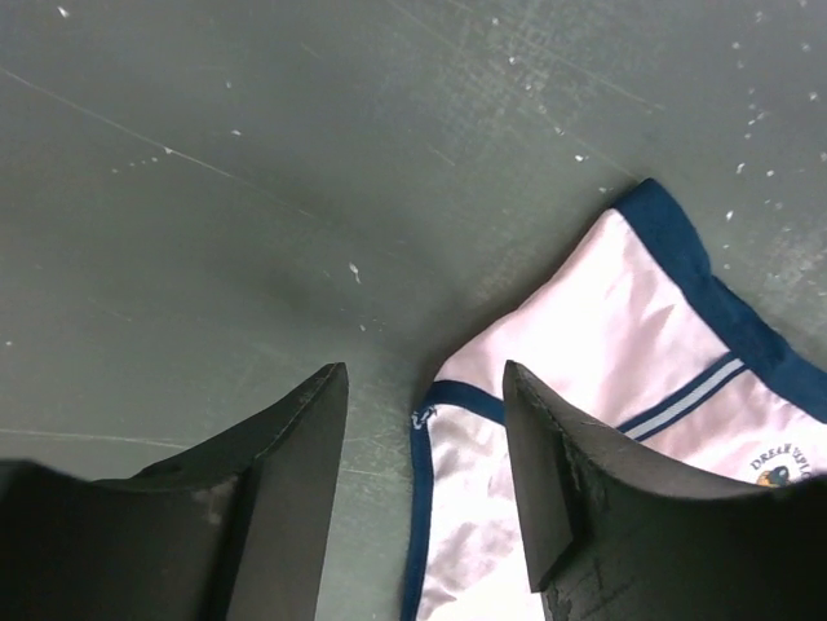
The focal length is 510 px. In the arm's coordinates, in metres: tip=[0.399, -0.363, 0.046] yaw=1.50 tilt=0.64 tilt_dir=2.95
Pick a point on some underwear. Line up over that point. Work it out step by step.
Underwear: pixel (636, 335)
Going straight down, the gripper lands at: (417, 350)
Offset right in the image: about 0.079 m
Offset up in the image: about 0.002 m
Image right, in the arm's axes = (cos(yaw), sin(yaw)) = (cos(1.50), sin(1.50)) = (0.071, 0.997)
Image up, in the arm's axes = (-sin(yaw), cos(yaw)) = (-0.997, 0.071)
Move = offset right * image right + offset up * image up = 0.079 * (0.071, 0.997) + 0.002 * (-0.997, 0.071) = (0.004, 0.079) m
New position = tip + move = (0.399, -0.363) + (0.004, 0.079) = (0.403, -0.284) m
Length of the move = sqrt(0.004^2 + 0.079^2) = 0.079 m
Already lined up (within 0.02 m)? 0.079 >= 0.02, so no
